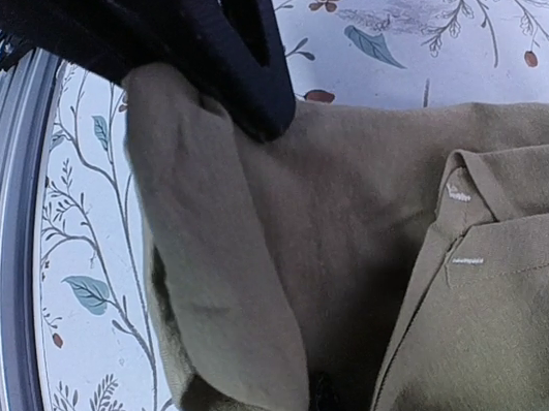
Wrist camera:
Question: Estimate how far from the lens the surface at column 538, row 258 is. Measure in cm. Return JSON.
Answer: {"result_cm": 7.5}

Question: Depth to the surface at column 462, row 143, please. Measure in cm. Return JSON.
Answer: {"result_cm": 9.7}

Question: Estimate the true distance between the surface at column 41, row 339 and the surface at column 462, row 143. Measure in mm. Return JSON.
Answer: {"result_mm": 197}

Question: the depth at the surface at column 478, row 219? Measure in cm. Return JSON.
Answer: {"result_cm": 8.4}

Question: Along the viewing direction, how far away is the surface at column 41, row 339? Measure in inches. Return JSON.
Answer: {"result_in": 5.5}

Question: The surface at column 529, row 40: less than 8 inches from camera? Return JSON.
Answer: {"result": true}

